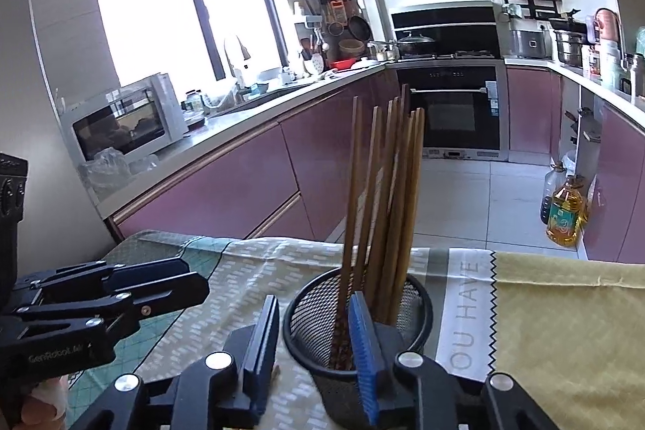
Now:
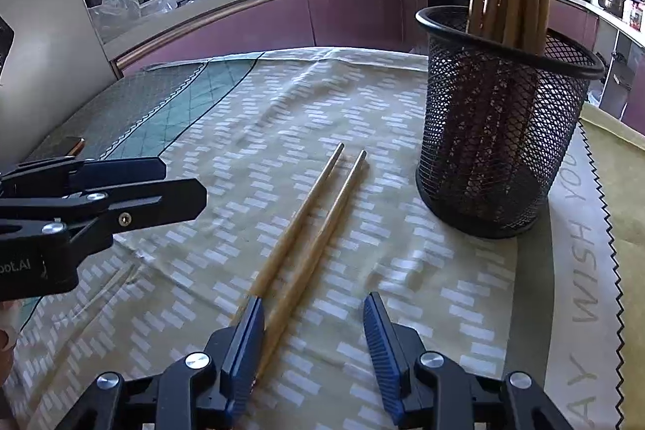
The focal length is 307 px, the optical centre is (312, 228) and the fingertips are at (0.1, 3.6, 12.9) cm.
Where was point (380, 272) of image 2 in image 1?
out of view
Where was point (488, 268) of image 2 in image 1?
out of view
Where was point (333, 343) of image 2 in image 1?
out of view
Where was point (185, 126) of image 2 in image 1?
[170, 323]
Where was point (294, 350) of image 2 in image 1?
out of view
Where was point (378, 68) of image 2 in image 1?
[313, 267]
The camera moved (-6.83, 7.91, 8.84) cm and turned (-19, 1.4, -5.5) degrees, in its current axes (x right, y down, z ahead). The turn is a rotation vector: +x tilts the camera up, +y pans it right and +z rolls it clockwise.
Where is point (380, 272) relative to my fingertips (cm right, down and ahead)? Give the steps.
In image 1: out of view, so can't triangulate
Depth by eye ≈ 13.7 cm
Right of the camera = (x - centre x) * depth / focal length = (380 - 312) * 13.7 / 307 = 3.0 cm
Down from the camera = (y - centre y) * depth / focal length = (272 - 228) * 13.7 / 307 = 2.0 cm
Offset = (right, down, depth) - fingertips = (3.0, 2.0, 13.7) - (0.1, 3.6, 12.9) = (2.9, -1.6, 0.8) cm
Would the fingertips close on that exact spot? maybe
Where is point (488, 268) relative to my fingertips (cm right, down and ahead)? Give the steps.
In image 1: out of view, so can't triangulate
Depth by eye ≈ 12.8 cm
Right of the camera ≈ 8.4 cm
Down from the camera ≈ 1.9 cm
Offset = (right, down, depth) - fingertips = (8.4, 1.9, 12.8) - (0.1, 3.6, 12.9) = (8.3, -1.7, -0.1) cm
Would the fingertips close on that exact spot? no
